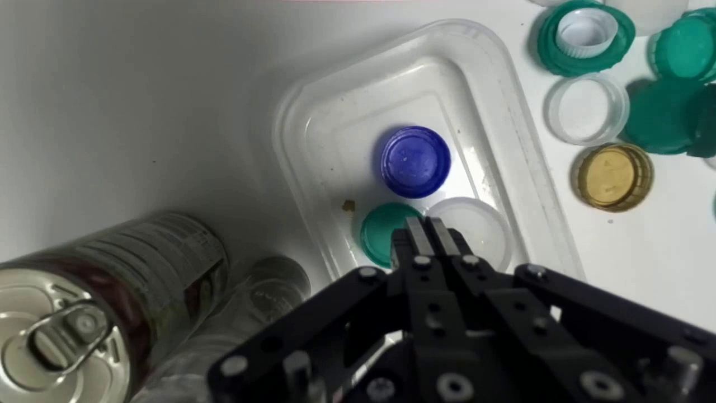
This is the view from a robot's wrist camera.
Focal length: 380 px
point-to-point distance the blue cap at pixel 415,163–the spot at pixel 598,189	11cm
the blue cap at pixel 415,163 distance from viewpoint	22cm
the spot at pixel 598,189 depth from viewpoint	23cm
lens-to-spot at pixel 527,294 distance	10cm
